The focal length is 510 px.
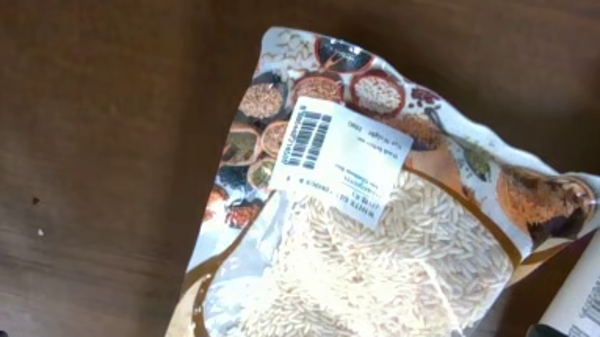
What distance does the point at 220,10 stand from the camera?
208mm

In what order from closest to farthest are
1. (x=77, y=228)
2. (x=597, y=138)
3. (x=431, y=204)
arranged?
(x=431, y=204) → (x=597, y=138) → (x=77, y=228)

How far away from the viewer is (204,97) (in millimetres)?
218

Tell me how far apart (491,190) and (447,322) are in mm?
52

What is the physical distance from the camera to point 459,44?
205mm

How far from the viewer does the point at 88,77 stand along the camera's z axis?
21.9cm

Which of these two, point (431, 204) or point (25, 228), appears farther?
point (25, 228)

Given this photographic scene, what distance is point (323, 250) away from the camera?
0.705 feet

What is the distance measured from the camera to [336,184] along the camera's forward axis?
0.205m

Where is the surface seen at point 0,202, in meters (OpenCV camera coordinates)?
(-0.146, 0.017, 0.239)

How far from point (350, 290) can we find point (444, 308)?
0.130ft

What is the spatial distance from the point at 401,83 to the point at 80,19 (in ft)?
0.447

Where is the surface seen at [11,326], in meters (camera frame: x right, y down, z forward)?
(-0.153, 0.084, 0.260)

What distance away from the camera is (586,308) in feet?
0.651

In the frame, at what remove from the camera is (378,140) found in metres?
0.195

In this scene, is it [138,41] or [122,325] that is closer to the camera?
[138,41]

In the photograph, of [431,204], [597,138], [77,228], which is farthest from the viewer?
[77,228]

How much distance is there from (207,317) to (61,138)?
0.105 m

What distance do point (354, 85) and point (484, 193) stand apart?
0.206 feet

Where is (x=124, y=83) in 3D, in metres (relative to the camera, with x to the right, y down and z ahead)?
(-0.077, -0.037, 0.219)

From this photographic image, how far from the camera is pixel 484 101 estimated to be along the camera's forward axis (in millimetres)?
211

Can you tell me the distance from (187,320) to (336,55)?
0.430 feet
